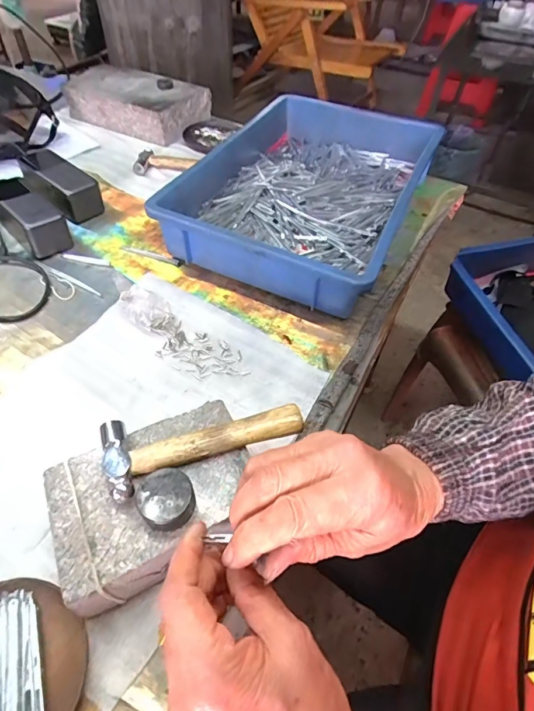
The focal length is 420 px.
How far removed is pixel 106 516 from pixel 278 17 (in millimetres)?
2275

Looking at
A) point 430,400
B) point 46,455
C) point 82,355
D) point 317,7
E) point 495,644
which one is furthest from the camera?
point 317,7

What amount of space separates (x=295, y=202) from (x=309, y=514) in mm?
537

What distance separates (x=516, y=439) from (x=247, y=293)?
1.143 feet

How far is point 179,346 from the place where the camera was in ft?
1.561

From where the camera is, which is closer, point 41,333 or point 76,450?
point 76,450

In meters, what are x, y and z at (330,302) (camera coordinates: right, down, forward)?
(0.075, -0.063, 0.493)

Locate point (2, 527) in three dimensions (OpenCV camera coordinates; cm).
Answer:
(-21.9, 14.2, 34.8)

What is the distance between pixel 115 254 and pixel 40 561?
0.389 metres

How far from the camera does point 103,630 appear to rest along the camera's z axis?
30.3cm

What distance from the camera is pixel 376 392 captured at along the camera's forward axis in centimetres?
113.8

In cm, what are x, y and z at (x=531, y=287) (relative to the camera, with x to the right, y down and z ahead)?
(44.5, -11.5, 70.8)

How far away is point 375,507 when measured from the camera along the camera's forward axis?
7.99 inches

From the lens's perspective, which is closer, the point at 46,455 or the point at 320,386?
the point at 46,455

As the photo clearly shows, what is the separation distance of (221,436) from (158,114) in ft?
2.208

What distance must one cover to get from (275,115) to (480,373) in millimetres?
570

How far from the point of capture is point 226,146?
68.1cm

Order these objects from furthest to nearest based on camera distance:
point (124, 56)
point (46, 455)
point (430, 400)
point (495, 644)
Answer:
point (124, 56) → point (430, 400) → point (46, 455) → point (495, 644)

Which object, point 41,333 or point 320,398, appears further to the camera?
point 41,333

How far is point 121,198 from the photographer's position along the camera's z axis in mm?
663

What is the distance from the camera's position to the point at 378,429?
1.064 metres

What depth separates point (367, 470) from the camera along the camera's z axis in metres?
0.208

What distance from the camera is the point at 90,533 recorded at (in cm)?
29.0
